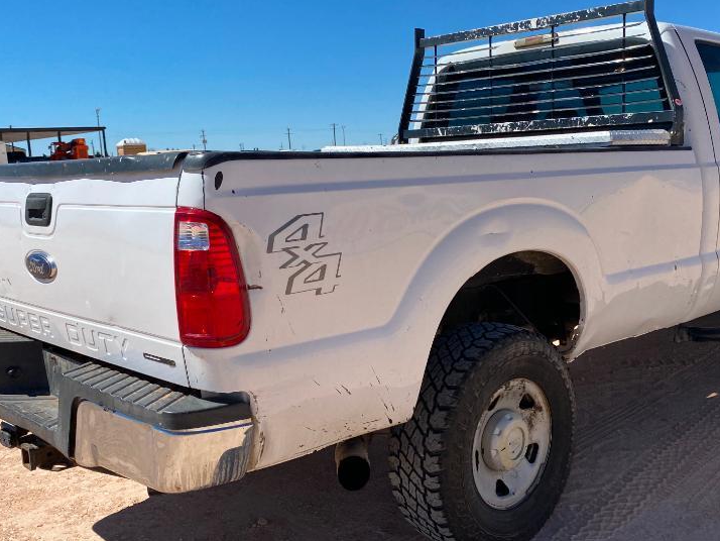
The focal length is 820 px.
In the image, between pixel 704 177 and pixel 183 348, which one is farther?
pixel 704 177

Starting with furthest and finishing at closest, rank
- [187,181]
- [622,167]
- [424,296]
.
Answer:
[622,167] > [424,296] > [187,181]

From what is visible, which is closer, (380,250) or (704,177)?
(380,250)

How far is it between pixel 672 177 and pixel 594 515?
1570mm

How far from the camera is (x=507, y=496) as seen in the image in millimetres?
3086

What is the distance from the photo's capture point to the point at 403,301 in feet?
8.58

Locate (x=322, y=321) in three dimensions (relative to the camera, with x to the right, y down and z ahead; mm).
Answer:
(-111, 151, 2425)

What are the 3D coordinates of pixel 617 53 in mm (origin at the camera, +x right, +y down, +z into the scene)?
(1386, -1164, 4326)

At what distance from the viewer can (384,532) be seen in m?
3.30

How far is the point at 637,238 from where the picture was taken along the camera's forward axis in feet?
11.6

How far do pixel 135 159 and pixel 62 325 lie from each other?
75 cm

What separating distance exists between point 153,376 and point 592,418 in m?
2.77

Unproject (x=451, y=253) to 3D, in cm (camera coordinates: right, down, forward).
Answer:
(31, -6, 274)

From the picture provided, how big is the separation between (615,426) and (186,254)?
2.87 meters

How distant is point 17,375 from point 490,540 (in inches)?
71.7

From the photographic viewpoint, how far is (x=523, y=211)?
3000mm

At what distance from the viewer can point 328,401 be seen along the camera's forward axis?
2477 millimetres

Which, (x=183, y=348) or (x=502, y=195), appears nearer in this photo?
(x=183, y=348)

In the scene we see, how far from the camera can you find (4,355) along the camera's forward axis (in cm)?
306

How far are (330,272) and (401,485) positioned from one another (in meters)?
0.90

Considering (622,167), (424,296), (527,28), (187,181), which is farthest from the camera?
(527,28)

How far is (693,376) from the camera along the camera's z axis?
5075mm

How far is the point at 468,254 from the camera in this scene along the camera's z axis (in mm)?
2797
